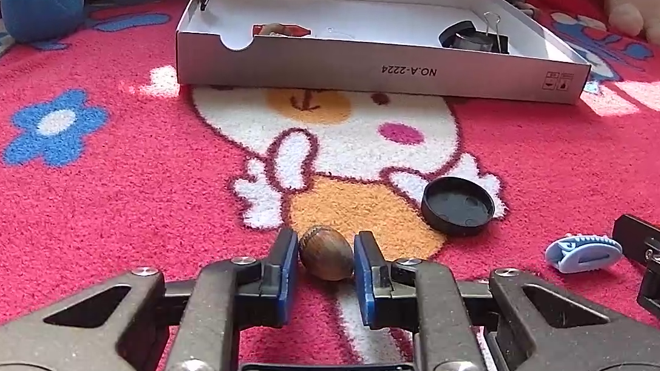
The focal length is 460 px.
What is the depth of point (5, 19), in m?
0.300
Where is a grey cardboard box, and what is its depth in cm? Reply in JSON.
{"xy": [380, 70], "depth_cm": 28.8}
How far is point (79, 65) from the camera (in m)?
0.289
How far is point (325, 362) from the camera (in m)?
0.130
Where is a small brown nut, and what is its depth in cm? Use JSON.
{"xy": [325, 260], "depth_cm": 15.3}
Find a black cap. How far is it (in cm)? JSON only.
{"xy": [459, 213], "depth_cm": 19.7}
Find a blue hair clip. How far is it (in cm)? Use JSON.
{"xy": [583, 254], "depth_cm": 16.9}
